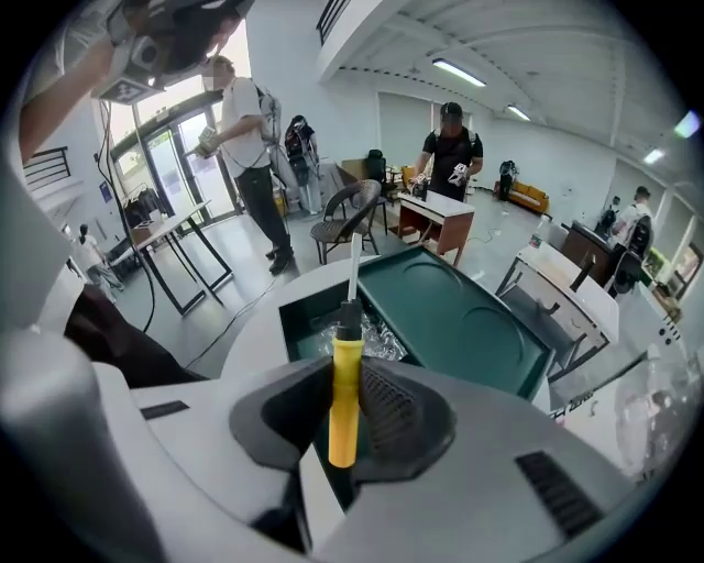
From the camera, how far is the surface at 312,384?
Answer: The surface at 312,384 sits about 3.1 inches away.
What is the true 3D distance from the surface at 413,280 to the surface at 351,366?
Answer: About 6.6 inches apart.
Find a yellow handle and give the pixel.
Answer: 342,400
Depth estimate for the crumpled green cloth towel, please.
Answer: I can't see the crumpled green cloth towel here.
